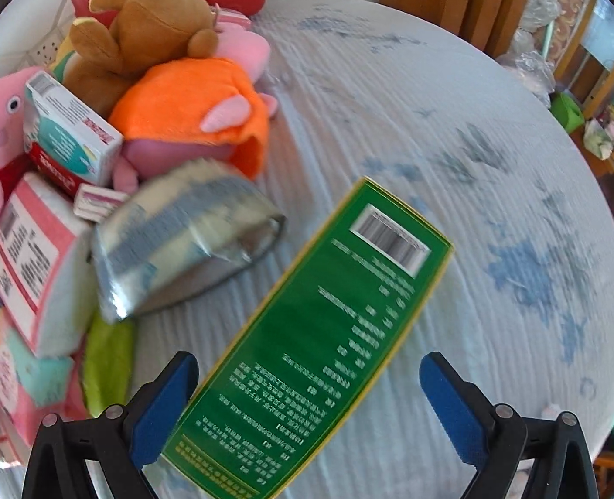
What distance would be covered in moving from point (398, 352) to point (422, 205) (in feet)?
0.33

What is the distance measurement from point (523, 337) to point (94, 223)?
27.6 cm

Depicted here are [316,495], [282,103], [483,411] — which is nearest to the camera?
[483,411]

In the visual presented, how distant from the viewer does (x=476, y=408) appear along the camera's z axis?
0.196ft

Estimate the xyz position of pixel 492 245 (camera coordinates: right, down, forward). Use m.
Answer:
(0.133, -0.006, 0.160)

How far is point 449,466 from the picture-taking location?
0.11 metres

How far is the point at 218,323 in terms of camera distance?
0.489 feet

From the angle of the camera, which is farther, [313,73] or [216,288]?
[313,73]

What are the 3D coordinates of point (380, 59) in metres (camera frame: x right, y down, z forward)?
(0.084, -0.228, 0.253)

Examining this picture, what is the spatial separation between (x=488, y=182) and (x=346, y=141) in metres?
0.12

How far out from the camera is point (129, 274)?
10.8 centimetres

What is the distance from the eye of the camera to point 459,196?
0.18 metres

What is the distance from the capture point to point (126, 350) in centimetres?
13.5

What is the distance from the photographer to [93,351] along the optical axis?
0.401 feet

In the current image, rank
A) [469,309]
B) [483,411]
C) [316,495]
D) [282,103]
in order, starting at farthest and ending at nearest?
[282,103], [469,309], [316,495], [483,411]

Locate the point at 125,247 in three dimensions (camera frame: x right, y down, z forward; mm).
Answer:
(-84, -3, 105)

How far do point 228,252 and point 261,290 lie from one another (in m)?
0.04

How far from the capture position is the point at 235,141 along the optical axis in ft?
0.44

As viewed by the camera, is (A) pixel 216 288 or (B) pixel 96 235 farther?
(A) pixel 216 288

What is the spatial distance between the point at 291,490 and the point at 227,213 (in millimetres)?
156

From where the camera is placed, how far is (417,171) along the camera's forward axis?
0.606ft

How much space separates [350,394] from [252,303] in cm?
8.2

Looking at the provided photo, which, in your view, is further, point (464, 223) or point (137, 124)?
point (464, 223)
